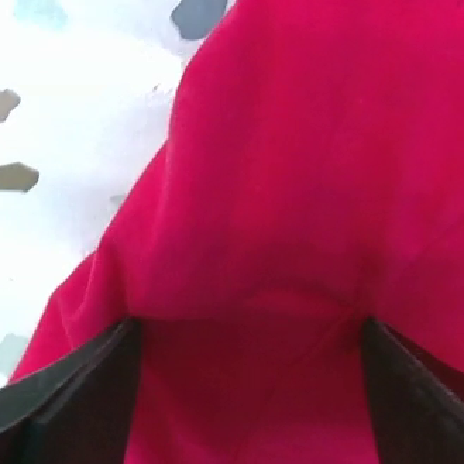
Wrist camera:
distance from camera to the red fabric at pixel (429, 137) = 12.7 cm
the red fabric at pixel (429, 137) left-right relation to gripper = Right
